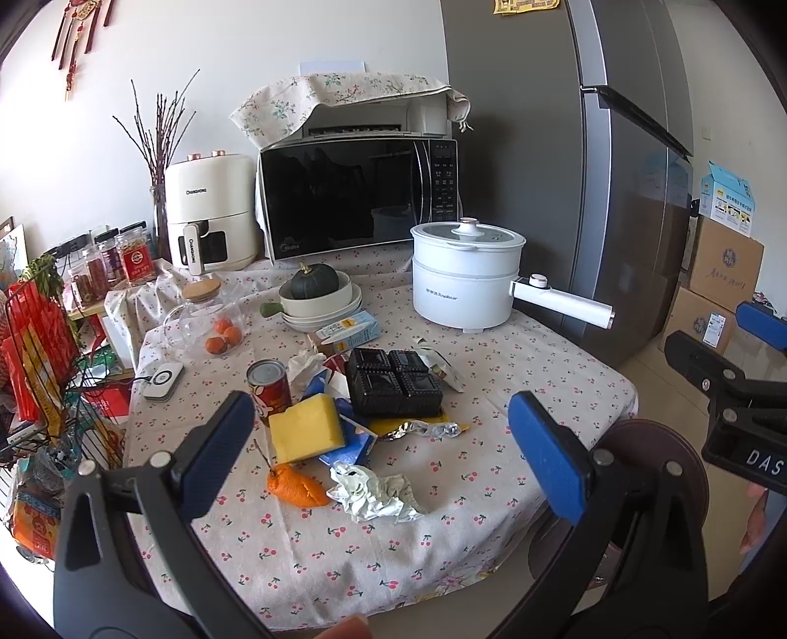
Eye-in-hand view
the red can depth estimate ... 34.4cm
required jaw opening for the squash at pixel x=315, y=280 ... 9.7cm
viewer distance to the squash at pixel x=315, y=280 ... 57.3cm
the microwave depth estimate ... 60.7cm
